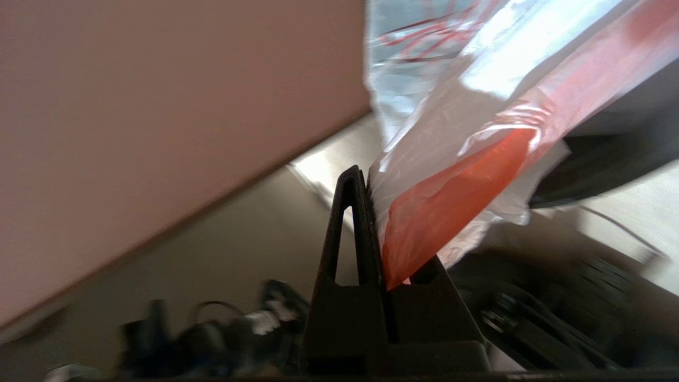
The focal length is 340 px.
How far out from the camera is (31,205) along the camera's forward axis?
16.79 inches

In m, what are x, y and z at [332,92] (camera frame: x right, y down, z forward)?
(-0.015, -0.195, 0.675)

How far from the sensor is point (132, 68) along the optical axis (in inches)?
17.30

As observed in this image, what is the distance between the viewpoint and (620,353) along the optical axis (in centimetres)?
45.8

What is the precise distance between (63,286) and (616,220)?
31.52 inches

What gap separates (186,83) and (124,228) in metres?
0.236

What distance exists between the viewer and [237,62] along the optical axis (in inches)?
20.74

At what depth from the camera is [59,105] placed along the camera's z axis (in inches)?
15.95

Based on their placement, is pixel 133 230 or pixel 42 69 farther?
pixel 133 230

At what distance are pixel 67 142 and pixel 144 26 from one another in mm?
174

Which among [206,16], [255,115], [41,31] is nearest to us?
[41,31]

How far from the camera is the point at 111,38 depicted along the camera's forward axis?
411 millimetres

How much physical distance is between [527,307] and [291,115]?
1.610 ft

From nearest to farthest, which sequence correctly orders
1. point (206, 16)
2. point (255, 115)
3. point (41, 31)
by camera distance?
point (41, 31) < point (206, 16) < point (255, 115)

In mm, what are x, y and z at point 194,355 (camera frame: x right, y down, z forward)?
(-206, 234, 487)

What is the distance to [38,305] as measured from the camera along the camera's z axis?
0.486 metres

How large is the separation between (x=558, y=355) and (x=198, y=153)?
0.576 m

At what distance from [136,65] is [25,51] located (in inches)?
4.12

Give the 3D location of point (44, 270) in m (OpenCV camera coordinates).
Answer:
(-0.399, 0.107, 0.461)

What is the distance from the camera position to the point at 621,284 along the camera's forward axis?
518mm

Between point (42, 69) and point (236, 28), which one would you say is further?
point (236, 28)

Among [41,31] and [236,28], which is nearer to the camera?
[41,31]

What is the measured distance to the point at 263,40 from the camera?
1.768ft
